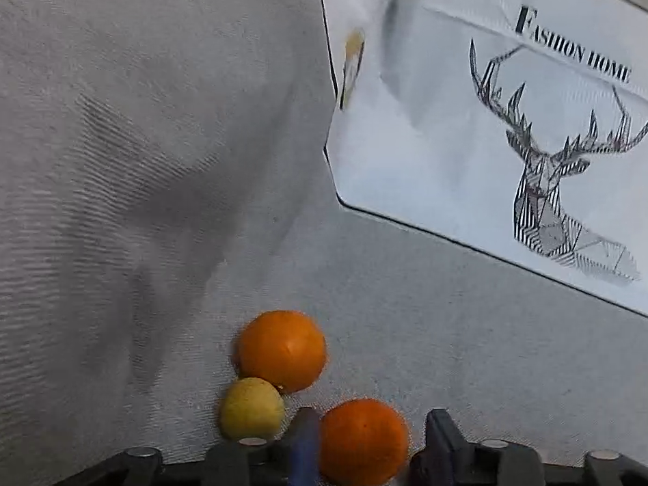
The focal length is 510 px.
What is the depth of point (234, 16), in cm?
16.9
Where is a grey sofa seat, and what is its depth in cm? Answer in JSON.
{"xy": [527, 360], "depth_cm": 29.2}
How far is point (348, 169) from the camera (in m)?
0.360
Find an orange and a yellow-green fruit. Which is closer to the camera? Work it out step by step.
Orange: pixel (365, 441), depth ≈ 15.8 cm
Yellow-green fruit: pixel (251, 407), depth ≈ 19.5 cm
Depths: 15.8 < 19.5
Closer: orange
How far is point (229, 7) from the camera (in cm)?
16.6
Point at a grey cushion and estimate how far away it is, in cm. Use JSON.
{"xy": [48, 147], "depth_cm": 8.1}
